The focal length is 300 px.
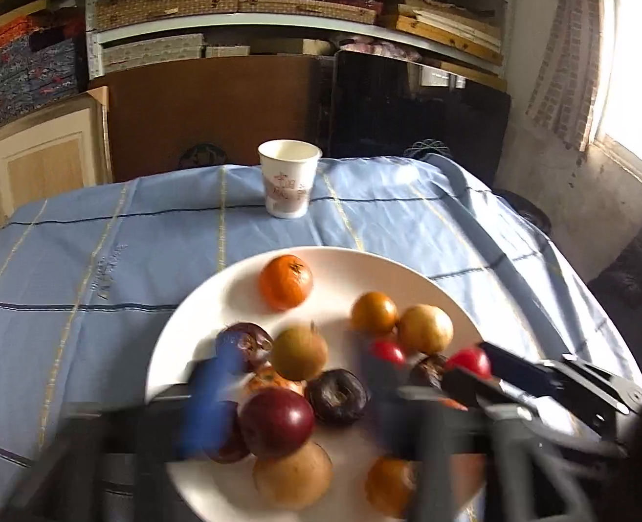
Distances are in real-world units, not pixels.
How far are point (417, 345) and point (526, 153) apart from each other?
1.557 meters

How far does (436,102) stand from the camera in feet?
3.617

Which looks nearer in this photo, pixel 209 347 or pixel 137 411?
pixel 137 411

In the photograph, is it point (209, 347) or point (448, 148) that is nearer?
point (209, 347)

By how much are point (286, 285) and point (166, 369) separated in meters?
0.111

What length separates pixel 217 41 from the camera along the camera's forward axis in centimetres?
89.0

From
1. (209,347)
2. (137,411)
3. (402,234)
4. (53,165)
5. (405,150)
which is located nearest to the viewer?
(137,411)

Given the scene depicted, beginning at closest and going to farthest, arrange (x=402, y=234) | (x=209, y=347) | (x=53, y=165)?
(x=209, y=347), (x=402, y=234), (x=53, y=165)

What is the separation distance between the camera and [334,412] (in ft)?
0.576

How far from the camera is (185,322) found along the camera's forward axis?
8.01 inches

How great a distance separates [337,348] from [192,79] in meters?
1.074

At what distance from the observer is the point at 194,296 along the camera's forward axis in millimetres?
218

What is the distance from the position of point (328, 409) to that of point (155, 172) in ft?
3.778

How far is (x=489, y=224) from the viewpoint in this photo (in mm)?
421

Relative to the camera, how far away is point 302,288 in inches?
9.50

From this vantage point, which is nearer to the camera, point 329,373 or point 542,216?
point 329,373

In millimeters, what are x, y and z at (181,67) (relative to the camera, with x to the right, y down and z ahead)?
(-485, -704, 832)

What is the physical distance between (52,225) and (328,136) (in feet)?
3.345

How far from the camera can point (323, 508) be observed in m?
0.139

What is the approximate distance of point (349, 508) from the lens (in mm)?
139

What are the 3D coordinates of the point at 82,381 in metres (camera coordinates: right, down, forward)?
(-0.191, 0.099, 0.173)

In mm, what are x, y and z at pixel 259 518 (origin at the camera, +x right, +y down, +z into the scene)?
(-30, 148, 122)

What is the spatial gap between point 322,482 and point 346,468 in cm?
3.5
